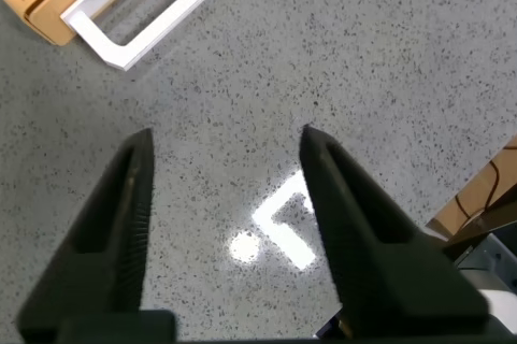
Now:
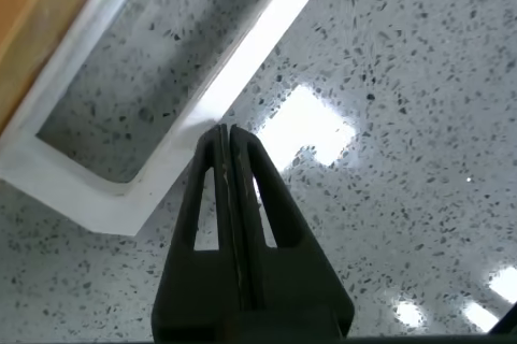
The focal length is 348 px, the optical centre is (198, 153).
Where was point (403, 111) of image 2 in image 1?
[333, 114]
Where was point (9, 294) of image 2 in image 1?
[102, 173]
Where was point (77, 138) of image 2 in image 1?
[161, 94]
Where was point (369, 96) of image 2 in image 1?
[315, 102]
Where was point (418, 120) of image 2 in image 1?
[341, 121]
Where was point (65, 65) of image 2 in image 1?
[165, 57]
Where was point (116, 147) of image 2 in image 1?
[179, 103]
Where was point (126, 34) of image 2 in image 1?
[196, 49]
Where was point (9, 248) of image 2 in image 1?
[110, 146]
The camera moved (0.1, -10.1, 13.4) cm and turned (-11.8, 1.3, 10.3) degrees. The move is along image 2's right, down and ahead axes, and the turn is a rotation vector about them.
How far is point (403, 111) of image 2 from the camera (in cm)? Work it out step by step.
Same point in image 1: (333, 114)
Lens distortion: small
Without the rotation = (333, 114) rotated by (11.8, -1.3, -10.3) degrees = (315, 15)
Disparity in y = 15 - 111 = -96 px
Pixels from centre = 15 - 153 = -138 px
Depth = (focal length * move down - pixels from centre * move ahead) / disparity = (348 * (-10.1) - (-138) * 13.4) / (-96) = (-3514.8 - (-1849.2)) / (-96) = -1665.6 / (-96) = 17.3 cm
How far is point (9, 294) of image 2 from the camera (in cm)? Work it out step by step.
Same point in image 1: (102, 173)
Lens distortion: small
Without the rotation = (102, 173) rotated by (11.8, -1.3, -10.3) degrees = (92, 119)
Disparity in y = 119 - 294 = -175 px
Pixels from centre = 119 - 153 = -34 px
Depth = (focal length * move down - pixels from centre * move ahead) / disparity = (348 * (-10.1) - (-34) * 13.4) / (-175) = (-3514.8 - (-455.6)) / (-175) = -3059.2 / (-175) = 17.5 cm
